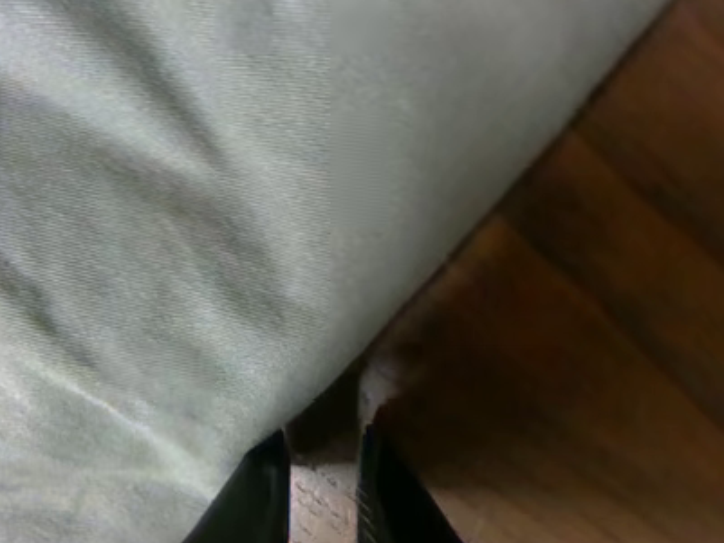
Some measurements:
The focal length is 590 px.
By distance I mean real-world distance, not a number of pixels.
If I drew a straight line from point <394, 538> to point <647, 415>, how long would it be? -> ~45 millimetres
Tell me how far into the scene point <546, 65> sits, measured from the camera. -> ~73 millimetres
Tell me how far into the scene point <352, 204> sits, measured from the camera. -> ~83 millimetres
Please tell me the depth of point <647, 415> as seen from the camera. -> ~86 millimetres
What's the range from the camera to point <121, 524>? -> ~113 millimetres
